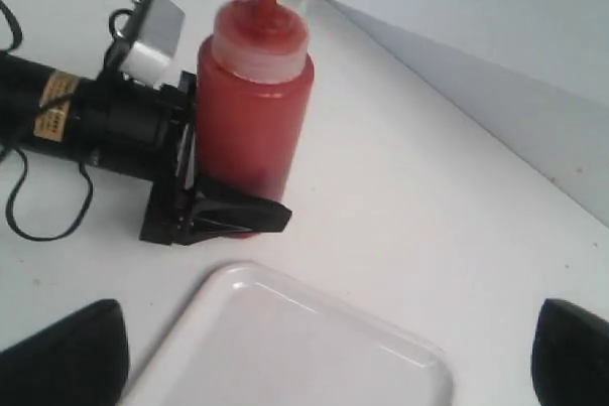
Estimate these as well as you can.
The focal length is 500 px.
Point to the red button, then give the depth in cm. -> I can't spot any red button.
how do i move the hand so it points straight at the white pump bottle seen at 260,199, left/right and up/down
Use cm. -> I can't answer that: there isn't a white pump bottle in the photo.
how much sideways and how much vertical for the gripper to target the bottle seen at 253,121
Use cm. -> 3.9 cm to the left, 2.7 cm up
